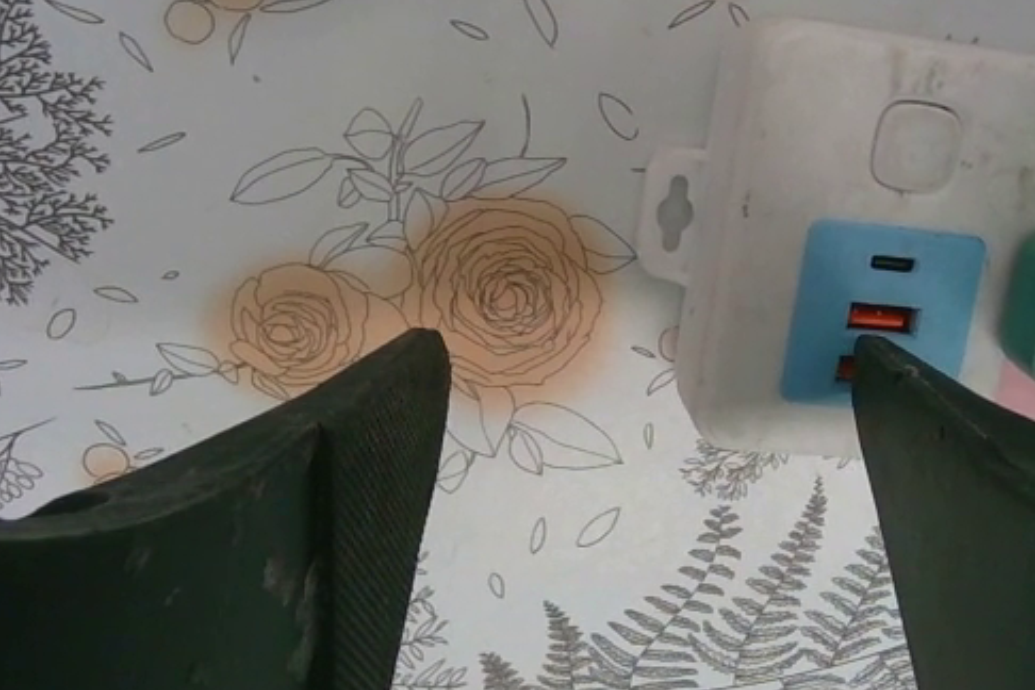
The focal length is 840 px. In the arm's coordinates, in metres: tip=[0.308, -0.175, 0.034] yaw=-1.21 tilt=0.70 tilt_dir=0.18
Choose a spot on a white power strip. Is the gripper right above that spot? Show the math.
White power strip: pixel (844, 124)
Where the gripper would land: (629, 310)
Gap right in the image ≈ 0.032 m
Gap up in the image ≈ 0.040 m
Image right, in the arm's axes = (cos(yaw), sin(yaw)) = (cos(-1.21), sin(-1.21)) = (0.353, -0.936)
Image up, in the arm's axes = (-sin(yaw), cos(yaw)) = (0.936, 0.353)
Move = gap right · image right + gap up · image up = 0.032 · (0.353, -0.936) + 0.040 · (0.936, 0.353) = (0.049, -0.016) m
Goal = tip + move = (0.308, -0.175) + (0.049, -0.016) = (0.357, -0.191) m
Length of the move = √(0.049² + (-0.016)²) = 0.052 m
Lined up (within 0.02 m)? 0.052 ≥ 0.02, so no
